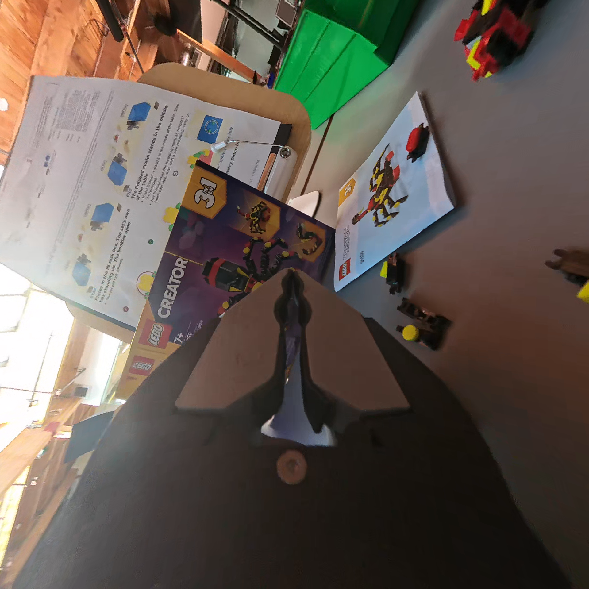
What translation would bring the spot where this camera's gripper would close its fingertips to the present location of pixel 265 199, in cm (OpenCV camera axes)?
(-2.5, -6.7, 6.1)

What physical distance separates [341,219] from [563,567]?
0.229m

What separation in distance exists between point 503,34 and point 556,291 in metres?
0.130

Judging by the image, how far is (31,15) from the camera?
2810 mm

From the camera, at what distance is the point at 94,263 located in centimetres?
30.7

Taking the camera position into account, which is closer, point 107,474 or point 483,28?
point 107,474

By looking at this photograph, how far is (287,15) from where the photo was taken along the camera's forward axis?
395.0 cm

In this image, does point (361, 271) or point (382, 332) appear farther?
point (361, 271)

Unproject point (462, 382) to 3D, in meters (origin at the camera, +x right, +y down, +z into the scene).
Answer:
(0.069, 0.036, 0.101)

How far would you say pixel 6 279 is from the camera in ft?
15.866

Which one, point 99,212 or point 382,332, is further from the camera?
point 99,212

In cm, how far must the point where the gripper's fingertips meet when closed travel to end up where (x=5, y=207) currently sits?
50.4

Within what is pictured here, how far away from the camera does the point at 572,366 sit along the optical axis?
7.5cm

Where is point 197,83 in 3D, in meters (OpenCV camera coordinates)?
(-0.118, -0.255, 0.299)

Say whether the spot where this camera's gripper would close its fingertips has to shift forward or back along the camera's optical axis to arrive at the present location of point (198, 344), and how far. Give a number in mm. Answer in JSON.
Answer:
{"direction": "back", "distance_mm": 69}

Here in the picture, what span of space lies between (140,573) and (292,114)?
35.0 cm

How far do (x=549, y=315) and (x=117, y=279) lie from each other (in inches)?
14.74

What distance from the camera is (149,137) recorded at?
0.303m

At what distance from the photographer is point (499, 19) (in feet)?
0.383

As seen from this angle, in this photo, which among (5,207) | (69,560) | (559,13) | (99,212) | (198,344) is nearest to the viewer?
(69,560)

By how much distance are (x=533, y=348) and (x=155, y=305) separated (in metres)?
0.221

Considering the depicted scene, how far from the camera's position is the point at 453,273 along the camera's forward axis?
12.0 cm

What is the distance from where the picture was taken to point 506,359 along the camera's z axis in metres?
0.090

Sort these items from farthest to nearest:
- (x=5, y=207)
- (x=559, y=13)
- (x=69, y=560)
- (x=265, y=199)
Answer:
(x=5, y=207), (x=265, y=199), (x=559, y=13), (x=69, y=560)

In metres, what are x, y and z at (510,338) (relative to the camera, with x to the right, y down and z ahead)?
(0.079, 0.016, 0.091)

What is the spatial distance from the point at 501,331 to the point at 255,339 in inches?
3.66

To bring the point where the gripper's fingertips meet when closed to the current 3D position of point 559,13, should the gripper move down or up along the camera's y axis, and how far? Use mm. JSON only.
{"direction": "up", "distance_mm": 115}
